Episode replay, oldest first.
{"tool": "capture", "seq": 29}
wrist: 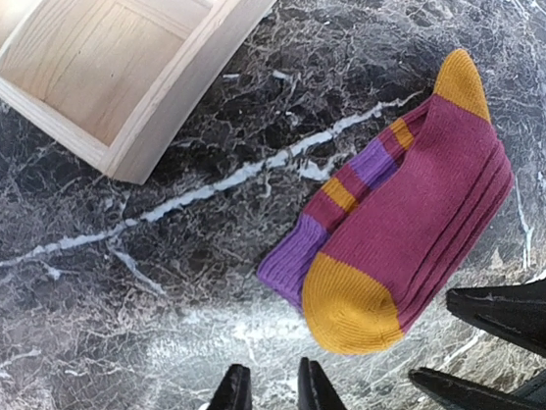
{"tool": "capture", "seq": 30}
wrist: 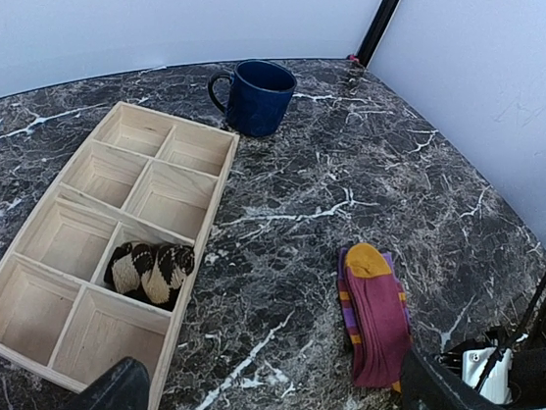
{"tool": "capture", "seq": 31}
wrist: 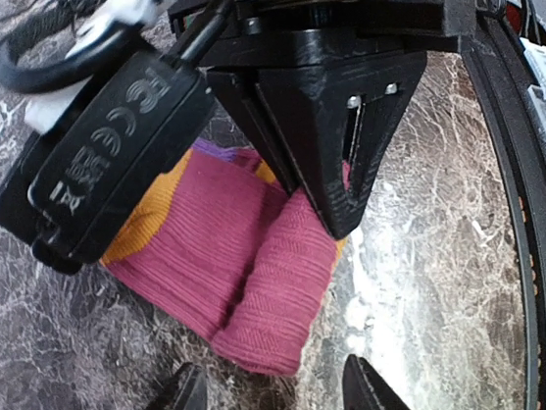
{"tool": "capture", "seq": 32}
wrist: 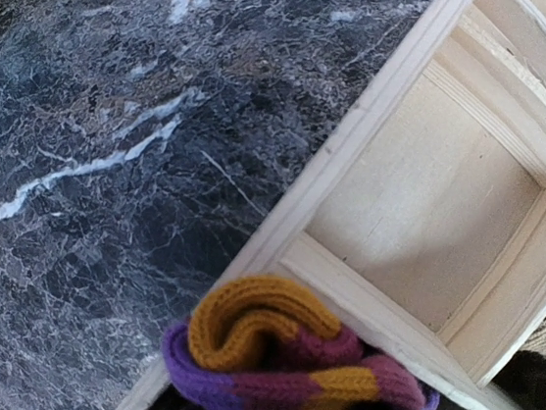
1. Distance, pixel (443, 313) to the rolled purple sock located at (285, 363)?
76 mm or so.
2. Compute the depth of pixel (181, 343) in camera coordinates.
The camera is 67 mm from pixel (181, 343).
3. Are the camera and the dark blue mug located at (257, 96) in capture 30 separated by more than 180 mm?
yep
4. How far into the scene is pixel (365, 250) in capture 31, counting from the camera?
Somewhere near 153 mm.
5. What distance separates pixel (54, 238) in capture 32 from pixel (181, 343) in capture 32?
approx 102 mm
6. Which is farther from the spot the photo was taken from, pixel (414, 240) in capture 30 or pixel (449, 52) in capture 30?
It would be pixel (449, 52) in capture 30.
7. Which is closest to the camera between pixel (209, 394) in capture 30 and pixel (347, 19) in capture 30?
The nearer one is pixel (209, 394) in capture 30.
